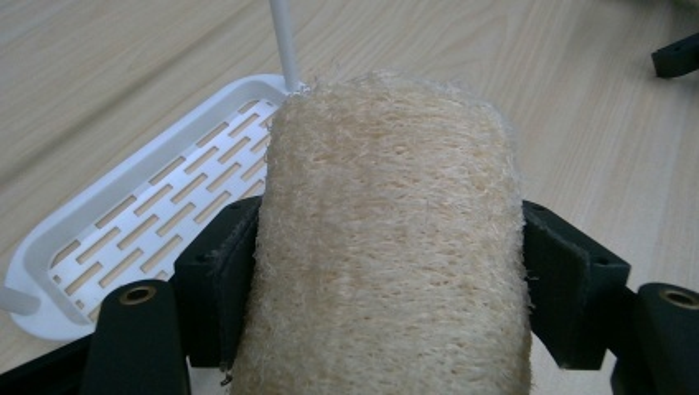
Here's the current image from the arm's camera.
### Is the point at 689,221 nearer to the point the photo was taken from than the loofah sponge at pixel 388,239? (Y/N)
N

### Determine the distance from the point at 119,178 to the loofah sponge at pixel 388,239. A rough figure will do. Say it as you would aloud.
seven inches

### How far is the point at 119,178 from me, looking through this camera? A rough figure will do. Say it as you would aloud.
seven inches

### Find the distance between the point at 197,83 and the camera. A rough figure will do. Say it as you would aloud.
nine inches

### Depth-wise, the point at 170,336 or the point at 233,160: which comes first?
the point at 170,336

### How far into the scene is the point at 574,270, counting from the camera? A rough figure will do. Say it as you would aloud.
three inches

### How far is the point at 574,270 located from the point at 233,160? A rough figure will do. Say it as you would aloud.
seven inches

